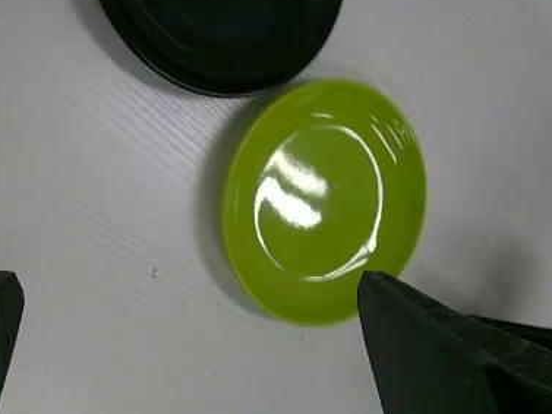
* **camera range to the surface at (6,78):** 10 in
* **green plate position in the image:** (325,201)
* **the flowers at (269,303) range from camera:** Not in frame
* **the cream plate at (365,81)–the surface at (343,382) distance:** No cream plate in view
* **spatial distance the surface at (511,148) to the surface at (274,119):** 9 in
